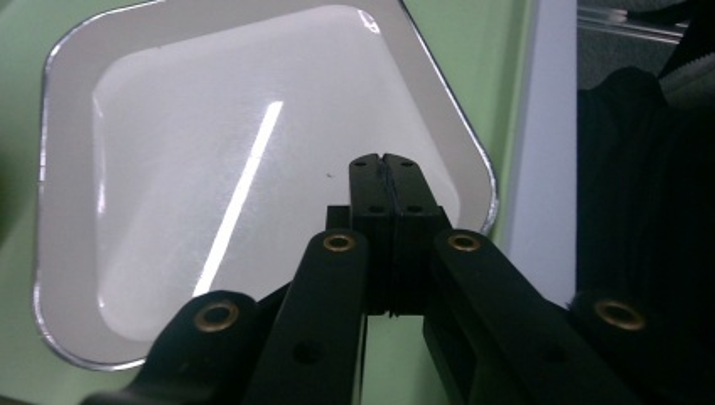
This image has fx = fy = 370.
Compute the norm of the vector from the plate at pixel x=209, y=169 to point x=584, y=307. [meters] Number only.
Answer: 0.137
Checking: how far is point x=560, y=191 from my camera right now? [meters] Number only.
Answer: 0.144
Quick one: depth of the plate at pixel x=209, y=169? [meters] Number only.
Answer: 0.150
